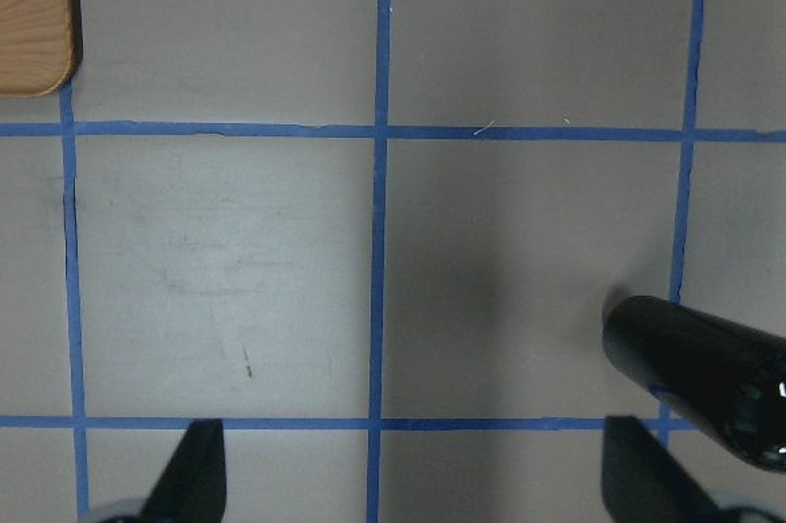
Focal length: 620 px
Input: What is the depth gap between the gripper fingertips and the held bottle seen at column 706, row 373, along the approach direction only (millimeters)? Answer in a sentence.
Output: To be level with the held bottle seen at column 706, row 373, the gripper must still advance 188 mm.
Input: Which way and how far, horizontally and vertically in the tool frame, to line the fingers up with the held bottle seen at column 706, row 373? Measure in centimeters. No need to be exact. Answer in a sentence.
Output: The gripper should go 19 cm to the right and 6 cm down.
